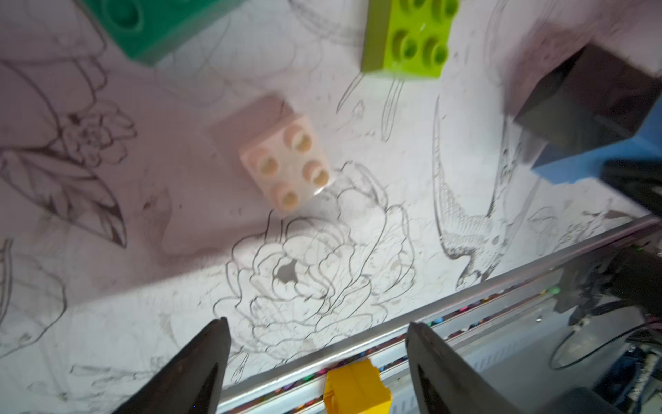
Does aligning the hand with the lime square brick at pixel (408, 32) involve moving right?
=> yep
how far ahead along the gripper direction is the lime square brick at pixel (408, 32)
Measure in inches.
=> 2.1 inches
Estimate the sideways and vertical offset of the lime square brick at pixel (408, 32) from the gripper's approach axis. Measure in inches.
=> 1.4 inches to the right, 4.1 inches up
